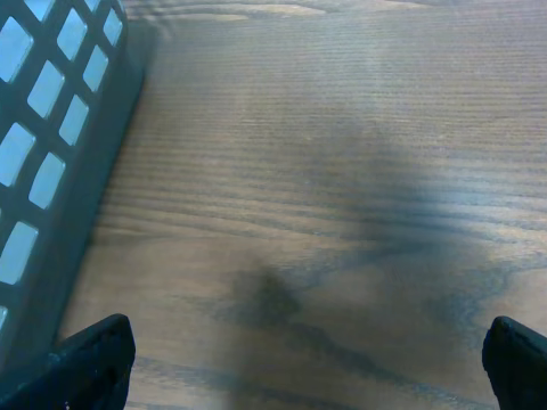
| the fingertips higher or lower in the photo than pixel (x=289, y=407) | higher |
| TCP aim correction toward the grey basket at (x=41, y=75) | 12 cm left and 5 cm up |
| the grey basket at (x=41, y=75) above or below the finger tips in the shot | above |
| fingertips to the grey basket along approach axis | 10 cm |
